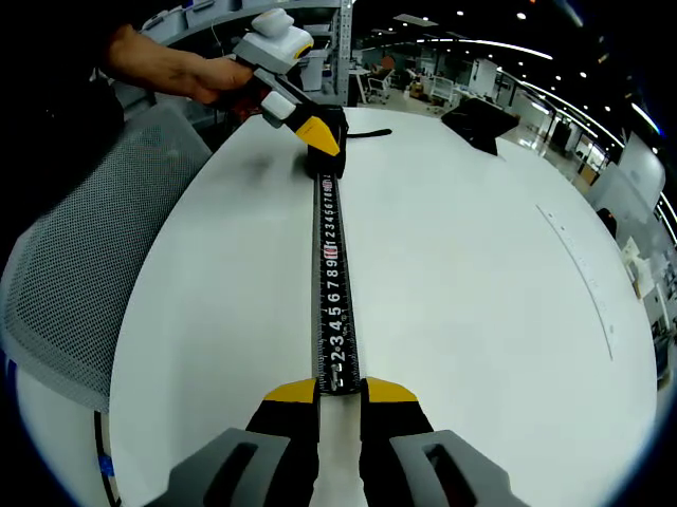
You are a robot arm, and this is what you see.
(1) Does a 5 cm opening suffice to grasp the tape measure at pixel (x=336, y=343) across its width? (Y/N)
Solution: Y.
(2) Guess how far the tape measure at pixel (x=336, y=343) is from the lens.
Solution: That's 12.4 cm.
